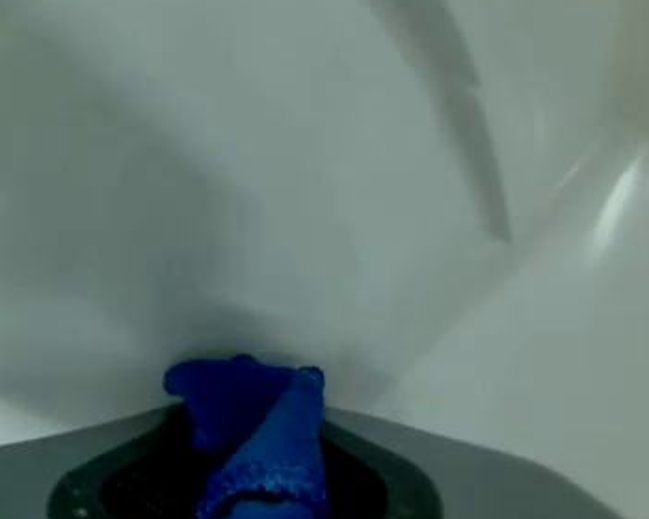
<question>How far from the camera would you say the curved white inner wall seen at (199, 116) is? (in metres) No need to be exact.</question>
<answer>0.08</answer>
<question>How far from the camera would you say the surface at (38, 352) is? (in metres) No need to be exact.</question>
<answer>0.06</answer>
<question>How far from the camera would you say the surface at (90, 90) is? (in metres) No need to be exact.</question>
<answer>0.06</answer>
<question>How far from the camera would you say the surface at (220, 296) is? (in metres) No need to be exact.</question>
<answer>0.09</answer>
